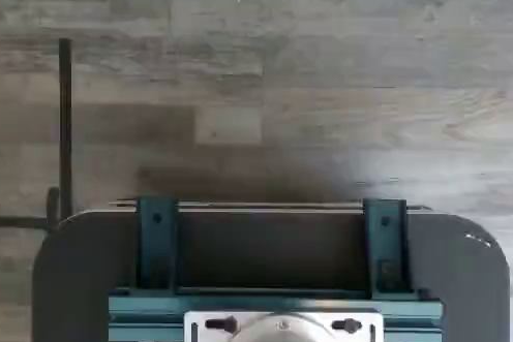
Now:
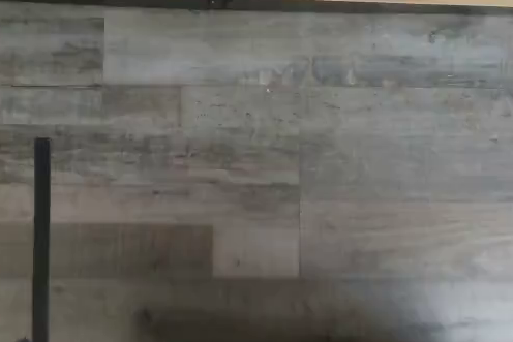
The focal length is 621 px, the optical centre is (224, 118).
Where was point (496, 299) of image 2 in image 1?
[417, 163]
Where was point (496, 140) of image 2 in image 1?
[422, 39]
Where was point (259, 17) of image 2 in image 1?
out of view
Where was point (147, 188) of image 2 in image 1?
[144, 77]
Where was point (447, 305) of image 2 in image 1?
[377, 168]
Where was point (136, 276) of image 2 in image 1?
[136, 143]
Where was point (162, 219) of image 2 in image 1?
[156, 101]
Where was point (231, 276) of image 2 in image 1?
[209, 144]
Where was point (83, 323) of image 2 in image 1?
[97, 177]
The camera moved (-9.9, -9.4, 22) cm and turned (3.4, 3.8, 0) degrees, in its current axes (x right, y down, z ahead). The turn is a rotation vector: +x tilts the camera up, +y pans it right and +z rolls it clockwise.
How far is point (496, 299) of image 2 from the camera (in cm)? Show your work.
In image 1: (417, 163)
Lens distortion: small
With the camera's turn undone = (417, 163) rotated by (-3.4, -3.8, 0) degrees = (374, 199)
Shift in x = 374 - 496 = -122 px
Pixels from centre = 374 - 224 = 150 px
Depth = (focal length * move right - pixels from centre * move ahead) / shift = (621 * (-9.9) - 150 * 22) / (-122) = (-6147.9 - 3300) / (-122) = -9447.9 / (-122) = 77.4 cm
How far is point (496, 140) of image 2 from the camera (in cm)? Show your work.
In image 1: (422, 39)
Lens distortion: small
With the camera's turn undone = (422, 39) rotated by (-3.4, -3.8, 0) degrees = (377, 77)
Shift in x = 377 - 496 = -119 px
Pixels from centre = 377 - 224 = 153 px
Depth = (focal length * move right - pixels from centre * move ahead) / shift = (621 * (-9.9) - 153 * 22) / (-119) = (-6147.9 - 3366) / (-119) = -9513.9 / (-119) = 79.9 cm
